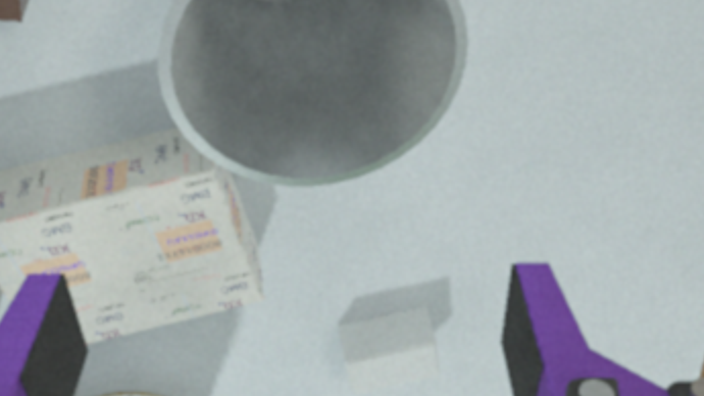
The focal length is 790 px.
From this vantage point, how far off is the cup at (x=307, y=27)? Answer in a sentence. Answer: The cup at (x=307, y=27) sits 264mm from the camera.
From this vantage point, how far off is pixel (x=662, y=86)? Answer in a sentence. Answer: Pixel (x=662, y=86) sits 332mm from the camera.
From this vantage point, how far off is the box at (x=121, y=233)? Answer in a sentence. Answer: The box at (x=121, y=233) sits 295mm from the camera.
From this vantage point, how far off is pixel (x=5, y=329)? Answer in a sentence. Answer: Pixel (x=5, y=329) sits 121mm from the camera.
